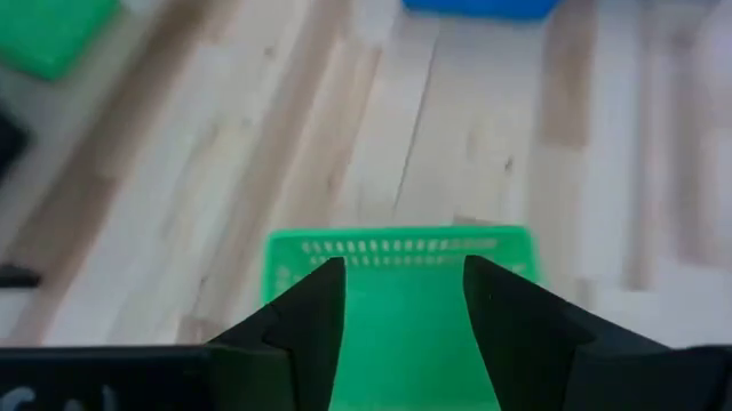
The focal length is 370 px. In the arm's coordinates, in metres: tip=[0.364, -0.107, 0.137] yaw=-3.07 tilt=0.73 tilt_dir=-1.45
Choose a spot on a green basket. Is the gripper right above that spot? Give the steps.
Green basket: pixel (399, 308)
Going straight down, the gripper lands at: (396, 318)
Gap right in the picture: about 0.002 m
Gap up in the picture: about 0.006 m
Picture right, in the arm's axes = (cos(yaw), sin(yaw)) = (cos(-3.07), sin(-3.07)) = (-0.997, -0.072)
Picture up, in the arm's axes = (-sin(yaw), cos(yaw)) = (0.072, -0.997)
Move = gap right * picture right + gap up * picture up = 0.002 * (-0.997, -0.072) + 0.006 * (0.072, -0.997) = (-0.002, -0.006) m
New position = tip + move = (0.364, -0.107) + (-0.002, -0.006) = (0.362, -0.113) m
Distance to move = sqrt((-0.002)^2 + (-0.006)^2) = 0.006 m
Lined up (within 0.02 m)? 0.006 < 0.02, so yes
